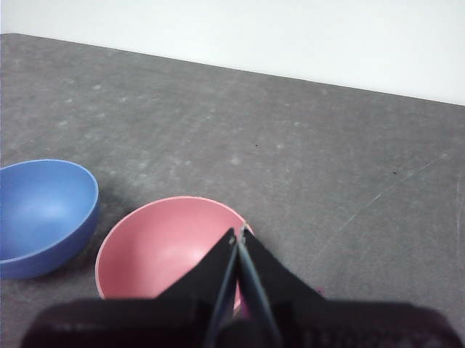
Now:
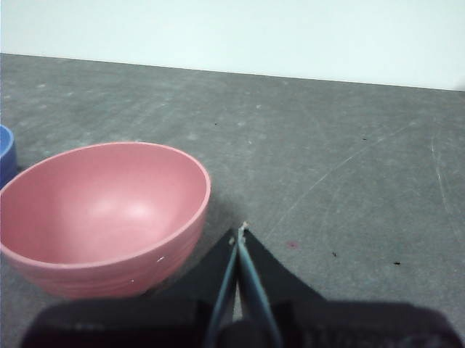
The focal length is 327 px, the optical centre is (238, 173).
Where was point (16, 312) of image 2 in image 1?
hidden
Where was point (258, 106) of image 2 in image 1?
[296, 124]
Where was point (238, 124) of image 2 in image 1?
[277, 146]
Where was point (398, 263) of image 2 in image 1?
hidden
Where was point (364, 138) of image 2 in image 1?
[394, 172]
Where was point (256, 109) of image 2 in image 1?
[295, 127]
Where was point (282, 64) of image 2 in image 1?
[323, 70]
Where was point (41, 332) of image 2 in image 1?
on the gripper
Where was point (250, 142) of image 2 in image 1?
[287, 170]
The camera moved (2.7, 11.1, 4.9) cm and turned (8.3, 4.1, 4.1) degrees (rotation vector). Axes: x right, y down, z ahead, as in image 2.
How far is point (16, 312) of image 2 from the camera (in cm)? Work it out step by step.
Match in image 1: hidden, so can't triangulate
Depth ≈ 23.6 cm
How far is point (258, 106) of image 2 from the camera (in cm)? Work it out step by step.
Match in image 1: (296, 124)
Lens distortion: small
Corrected for the turn = (296, 124) rotated by (-8.3, -4.1, -4.1) degrees = (270, 169)
Disparity in y = 169 - 106 = 63 px
Pixels from centre = 169 - 173 = -4 px
Depth = (focal length · move down - pixels from centre · move ahead) / disparity = (327 · 11.1 - (-4) · 4.9) / 63 = (3629.7 - (-19.6)) / 63 = 3649.3 / 63 = 57.9 cm
